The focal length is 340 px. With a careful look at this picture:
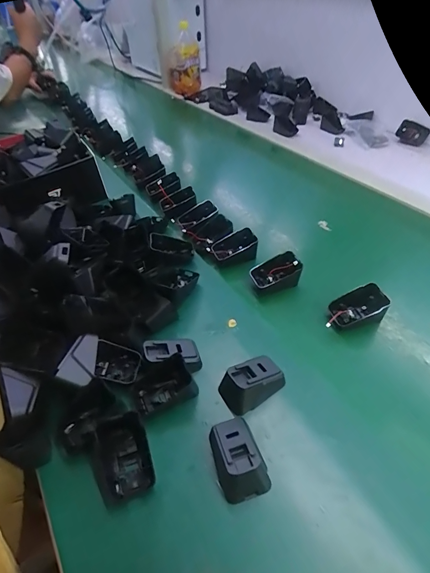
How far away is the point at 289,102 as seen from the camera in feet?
3.237

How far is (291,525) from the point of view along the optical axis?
0.290 m

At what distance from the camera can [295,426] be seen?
34.6cm

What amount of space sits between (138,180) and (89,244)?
1.103ft

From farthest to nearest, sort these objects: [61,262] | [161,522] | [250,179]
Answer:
1. [250,179]
2. [61,262]
3. [161,522]

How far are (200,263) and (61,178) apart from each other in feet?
1.018

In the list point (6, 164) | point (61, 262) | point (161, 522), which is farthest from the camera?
point (6, 164)

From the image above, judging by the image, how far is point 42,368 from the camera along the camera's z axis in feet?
1.182

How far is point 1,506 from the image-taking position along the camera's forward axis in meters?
0.395

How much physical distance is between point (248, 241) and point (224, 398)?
0.252 metres

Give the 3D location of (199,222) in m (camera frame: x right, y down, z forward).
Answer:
(-0.027, -0.111, 0.594)

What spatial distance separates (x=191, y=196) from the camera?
0.635 metres

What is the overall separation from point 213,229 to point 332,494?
40.9 cm

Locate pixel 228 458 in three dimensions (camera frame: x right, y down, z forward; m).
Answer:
(0.012, 0.150, 0.298)

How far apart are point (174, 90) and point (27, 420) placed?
4.153 feet

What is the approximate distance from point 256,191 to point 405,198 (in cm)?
79.6

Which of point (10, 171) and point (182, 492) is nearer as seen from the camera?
point (182, 492)

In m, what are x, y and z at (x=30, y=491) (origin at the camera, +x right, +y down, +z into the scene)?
(-0.216, 0.240, 0.399)

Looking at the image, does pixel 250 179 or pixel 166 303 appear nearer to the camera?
pixel 166 303

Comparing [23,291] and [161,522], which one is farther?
[23,291]

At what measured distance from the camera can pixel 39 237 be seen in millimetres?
483

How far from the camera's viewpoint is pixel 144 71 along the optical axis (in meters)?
2.010

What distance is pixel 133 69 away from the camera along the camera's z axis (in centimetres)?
195.9
